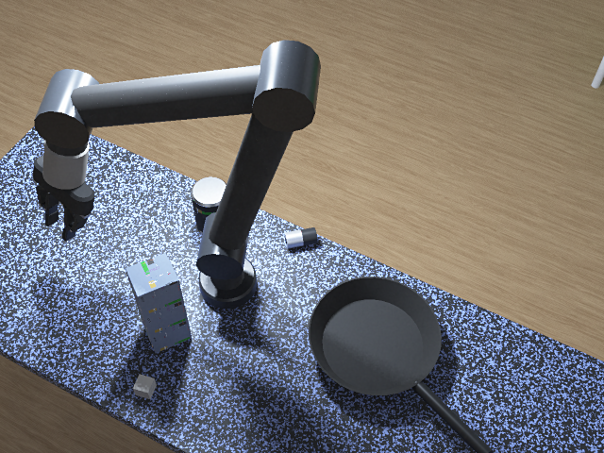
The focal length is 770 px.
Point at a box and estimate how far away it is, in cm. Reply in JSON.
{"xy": [159, 302], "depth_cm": 128.2}
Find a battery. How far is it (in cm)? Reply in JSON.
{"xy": [301, 238], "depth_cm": 152.3}
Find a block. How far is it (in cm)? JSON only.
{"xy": [144, 386], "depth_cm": 133.9}
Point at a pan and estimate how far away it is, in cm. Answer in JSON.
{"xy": [381, 343], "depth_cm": 142.0}
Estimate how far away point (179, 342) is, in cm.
141.5
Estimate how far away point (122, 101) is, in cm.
112.2
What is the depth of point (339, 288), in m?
1.446
